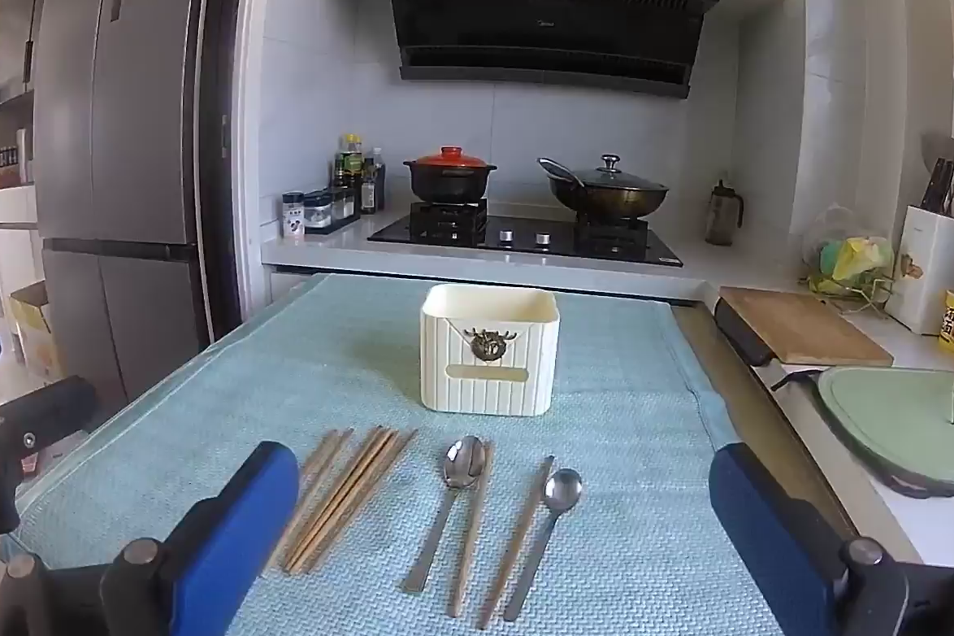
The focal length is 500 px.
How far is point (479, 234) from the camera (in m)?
1.276
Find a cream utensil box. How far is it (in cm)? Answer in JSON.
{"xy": [489, 344], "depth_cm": 56.2}
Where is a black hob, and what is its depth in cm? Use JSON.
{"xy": [435, 223], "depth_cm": 127.5}
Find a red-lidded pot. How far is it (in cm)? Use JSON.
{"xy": [448, 175], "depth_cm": 123.6}
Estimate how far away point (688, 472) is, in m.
0.496
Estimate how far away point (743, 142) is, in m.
1.333
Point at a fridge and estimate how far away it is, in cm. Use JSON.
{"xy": [114, 72], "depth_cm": 94.1}
